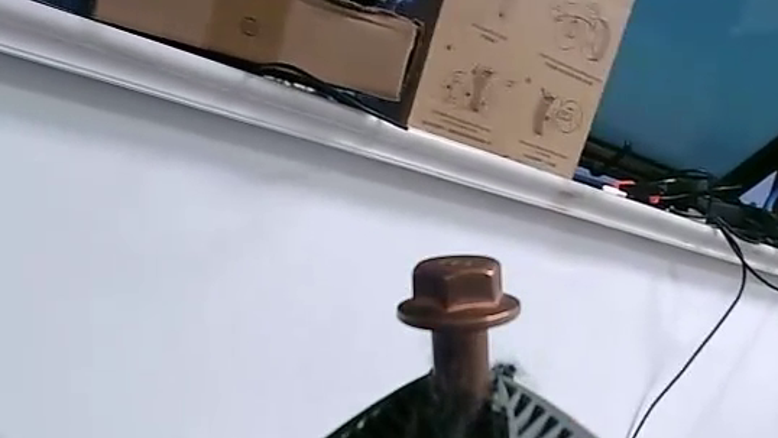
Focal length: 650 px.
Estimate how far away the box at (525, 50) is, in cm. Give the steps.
True size ≈ 17.8 cm
Edges: (415, 15), (606, 77)
Size in the image = sqrt((606 - 415)^2 + (77 - 15)^2) = 201 px
Depth = focal length * true size / size in the image = 650 * 17.8 / 201 = 57.6 cm
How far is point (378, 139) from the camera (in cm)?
46.3
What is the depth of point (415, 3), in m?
0.554
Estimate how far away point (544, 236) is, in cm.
59.8
